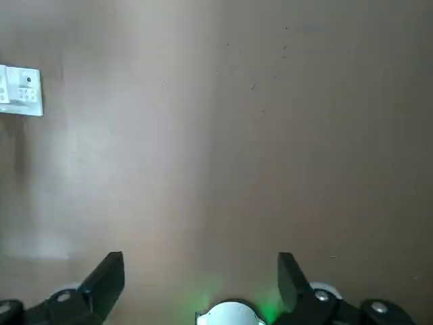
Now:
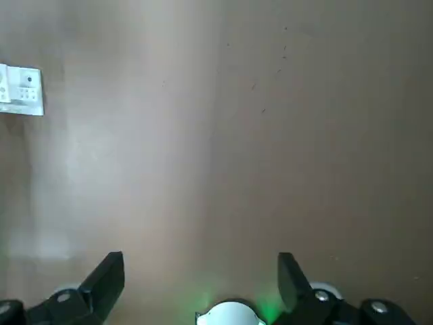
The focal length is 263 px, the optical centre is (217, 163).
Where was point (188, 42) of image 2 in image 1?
[187, 42]
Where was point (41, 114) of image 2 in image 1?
[41, 114]
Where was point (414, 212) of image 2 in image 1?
[413, 212]
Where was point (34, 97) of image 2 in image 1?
[34, 97]
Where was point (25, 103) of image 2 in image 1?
[24, 104]
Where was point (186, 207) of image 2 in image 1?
[185, 207]
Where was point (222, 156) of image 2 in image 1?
[222, 156]
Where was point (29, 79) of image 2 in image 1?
[28, 79]
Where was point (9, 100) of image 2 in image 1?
[8, 101]
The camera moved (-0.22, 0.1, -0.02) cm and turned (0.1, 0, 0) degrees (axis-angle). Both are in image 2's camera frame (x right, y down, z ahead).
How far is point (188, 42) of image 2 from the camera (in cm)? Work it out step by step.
In image 1: (187, 42)
Lens distortion: small
Corrected for the turn = (187, 42) rotated by (-0.1, 0, 0) degrees = (187, 43)
Disparity in x = 187 - 188 = -1 px, too small to triangulate
Depth by eye ≈ 54.2 cm
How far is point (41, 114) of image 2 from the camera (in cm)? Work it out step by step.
In image 1: (41, 114)
Lens distortion: small
Corrected for the turn = (41, 114) rotated by (-0.1, 0, 0) degrees = (41, 114)
Disparity in x = 41 - 41 = 0 px, too small to triangulate
Depth by eye ≈ 58.7 cm
